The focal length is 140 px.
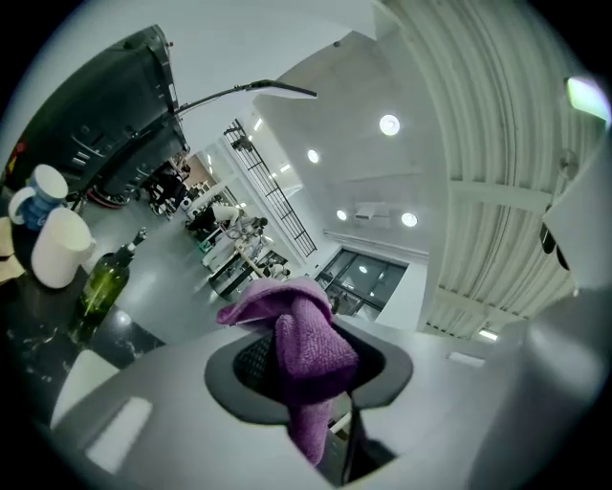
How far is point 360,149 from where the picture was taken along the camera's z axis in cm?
379.0

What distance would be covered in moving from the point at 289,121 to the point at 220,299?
5.594 m

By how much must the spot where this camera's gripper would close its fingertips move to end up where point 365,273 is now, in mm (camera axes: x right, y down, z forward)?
(2418, 1096, 5380)

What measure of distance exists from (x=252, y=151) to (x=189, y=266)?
4.765m

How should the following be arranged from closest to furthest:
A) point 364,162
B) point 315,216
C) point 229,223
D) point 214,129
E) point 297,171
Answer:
1. point 214,129
2. point 229,223
3. point 364,162
4. point 297,171
5. point 315,216

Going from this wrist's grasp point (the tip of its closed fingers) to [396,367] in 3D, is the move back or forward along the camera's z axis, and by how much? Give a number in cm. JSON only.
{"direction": "back", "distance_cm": 7.1}

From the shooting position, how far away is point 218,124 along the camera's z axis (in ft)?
7.116

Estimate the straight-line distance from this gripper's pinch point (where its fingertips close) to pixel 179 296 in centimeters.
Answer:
193.3

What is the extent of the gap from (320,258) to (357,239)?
1.907m

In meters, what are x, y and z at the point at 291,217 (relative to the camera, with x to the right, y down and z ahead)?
(-0.618, -1.186, 6.278)

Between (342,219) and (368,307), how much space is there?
3820mm

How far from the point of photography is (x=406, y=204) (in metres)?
3.856

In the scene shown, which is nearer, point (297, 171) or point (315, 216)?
point (297, 171)

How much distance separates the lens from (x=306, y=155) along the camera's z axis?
4.945 meters

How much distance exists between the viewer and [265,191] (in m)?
5.448

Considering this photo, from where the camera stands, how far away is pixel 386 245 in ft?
16.804

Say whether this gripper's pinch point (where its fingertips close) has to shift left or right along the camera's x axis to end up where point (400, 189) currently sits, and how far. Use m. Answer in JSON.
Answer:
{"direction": "right", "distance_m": 2.860}

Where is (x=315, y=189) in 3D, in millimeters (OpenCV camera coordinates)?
(429, -2418, 6035)

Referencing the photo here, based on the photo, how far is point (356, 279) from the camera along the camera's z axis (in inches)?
215.59

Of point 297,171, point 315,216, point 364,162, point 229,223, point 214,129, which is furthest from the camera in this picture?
point 315,216

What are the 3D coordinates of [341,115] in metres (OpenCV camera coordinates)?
(1.063, -3.758, 3.302)

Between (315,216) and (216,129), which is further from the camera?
(315,216)

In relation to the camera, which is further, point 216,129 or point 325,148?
point 325,148

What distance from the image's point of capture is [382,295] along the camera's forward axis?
177.00 inches

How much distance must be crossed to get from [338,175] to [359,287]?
13.940 ft

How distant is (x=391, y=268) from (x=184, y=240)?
21.069 feet

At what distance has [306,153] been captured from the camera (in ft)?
16.029
